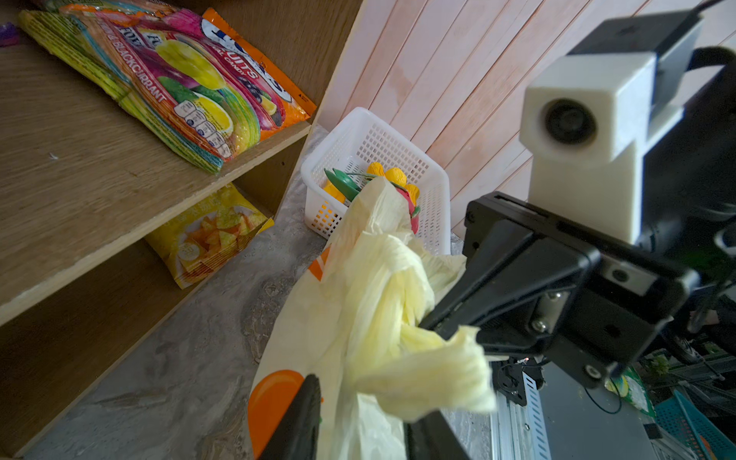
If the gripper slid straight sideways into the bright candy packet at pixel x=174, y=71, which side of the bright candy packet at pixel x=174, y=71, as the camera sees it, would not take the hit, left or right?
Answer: left
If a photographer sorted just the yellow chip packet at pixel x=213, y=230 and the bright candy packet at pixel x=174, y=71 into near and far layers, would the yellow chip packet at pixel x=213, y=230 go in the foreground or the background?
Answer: the background
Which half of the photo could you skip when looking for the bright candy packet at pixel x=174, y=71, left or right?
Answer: right
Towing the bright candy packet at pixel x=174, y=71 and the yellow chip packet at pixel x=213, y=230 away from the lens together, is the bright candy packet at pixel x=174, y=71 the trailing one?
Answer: yes
